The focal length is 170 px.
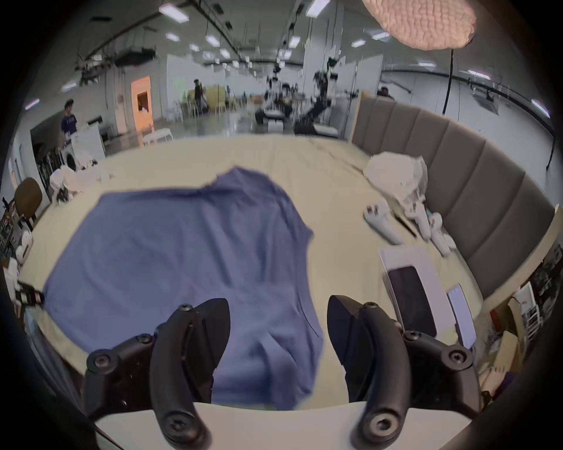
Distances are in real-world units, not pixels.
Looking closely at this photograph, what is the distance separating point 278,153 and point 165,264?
0.577 metres

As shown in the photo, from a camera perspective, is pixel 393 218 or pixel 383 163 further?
pixel 383 163

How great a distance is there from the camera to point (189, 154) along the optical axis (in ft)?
2.038

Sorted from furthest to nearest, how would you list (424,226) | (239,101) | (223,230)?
(239,101)
(424,226)
(223,230)

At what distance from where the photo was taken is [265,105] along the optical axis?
3.260m

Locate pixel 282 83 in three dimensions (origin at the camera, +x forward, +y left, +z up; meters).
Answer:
(3.079, -0.013, 3.438)

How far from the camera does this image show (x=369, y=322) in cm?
6.5

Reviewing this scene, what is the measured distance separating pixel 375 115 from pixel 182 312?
1.033 meters

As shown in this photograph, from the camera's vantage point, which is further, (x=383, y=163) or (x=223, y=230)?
(x=383, y=163)

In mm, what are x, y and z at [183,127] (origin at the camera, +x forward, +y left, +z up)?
(3577, 2726, 2727)

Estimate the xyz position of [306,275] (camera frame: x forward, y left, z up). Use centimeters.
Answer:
(26.6, -4.0, -8.3)

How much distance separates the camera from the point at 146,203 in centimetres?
35.6

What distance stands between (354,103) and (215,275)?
3480mm

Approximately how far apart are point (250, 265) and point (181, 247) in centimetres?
14.1

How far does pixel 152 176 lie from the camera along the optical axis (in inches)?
18.19

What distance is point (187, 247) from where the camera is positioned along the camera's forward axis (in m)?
0.281

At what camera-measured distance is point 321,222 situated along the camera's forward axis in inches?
14.29

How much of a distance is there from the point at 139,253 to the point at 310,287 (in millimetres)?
333

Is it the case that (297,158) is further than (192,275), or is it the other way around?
(297,158)

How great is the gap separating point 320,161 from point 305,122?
2118 mm

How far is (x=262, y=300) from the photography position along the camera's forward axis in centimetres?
23.3

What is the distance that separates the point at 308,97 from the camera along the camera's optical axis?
129.80 inches

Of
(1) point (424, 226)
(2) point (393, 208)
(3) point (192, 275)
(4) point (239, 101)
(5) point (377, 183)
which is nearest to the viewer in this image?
(3) point (192, 275)
